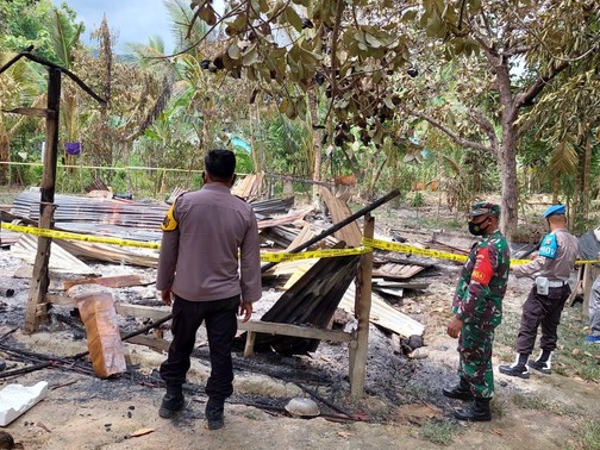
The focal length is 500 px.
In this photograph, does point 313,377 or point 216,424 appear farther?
point 313,377

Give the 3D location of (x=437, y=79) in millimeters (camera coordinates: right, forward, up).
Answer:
(2650, 9521, 2815)

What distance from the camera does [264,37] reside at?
2.44 meters

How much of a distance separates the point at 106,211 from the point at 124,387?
6818mm

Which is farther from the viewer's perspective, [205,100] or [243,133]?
[243,133]

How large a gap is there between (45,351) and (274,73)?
3402 millimetres

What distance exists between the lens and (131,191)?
1639cm

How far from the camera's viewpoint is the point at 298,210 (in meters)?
12.0

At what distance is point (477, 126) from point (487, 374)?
7982mm

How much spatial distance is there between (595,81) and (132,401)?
14.1 feet

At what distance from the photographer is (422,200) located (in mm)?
19328

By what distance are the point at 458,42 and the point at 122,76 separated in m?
16.2

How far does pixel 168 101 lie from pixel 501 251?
1490 centimetres

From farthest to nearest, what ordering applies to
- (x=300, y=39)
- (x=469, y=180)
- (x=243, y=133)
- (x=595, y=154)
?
(x=243, y=133)
(x=469, y=180)
(x=595, y=154)
(x=300, y=39)

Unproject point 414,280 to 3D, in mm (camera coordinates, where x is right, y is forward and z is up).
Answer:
(1998, 8668, -960)

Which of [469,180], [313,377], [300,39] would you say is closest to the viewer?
[300,39]

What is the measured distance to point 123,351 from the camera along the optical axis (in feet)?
13.2

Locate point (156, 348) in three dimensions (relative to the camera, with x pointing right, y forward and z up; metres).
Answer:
(-1.21, 4.19, -1.04)

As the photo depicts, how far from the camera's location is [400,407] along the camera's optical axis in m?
4.15

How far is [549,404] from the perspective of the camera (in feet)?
14.6

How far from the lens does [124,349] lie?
429 cm

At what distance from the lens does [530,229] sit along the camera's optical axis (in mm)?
14392

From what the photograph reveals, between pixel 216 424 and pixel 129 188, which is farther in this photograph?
pixel 129 188
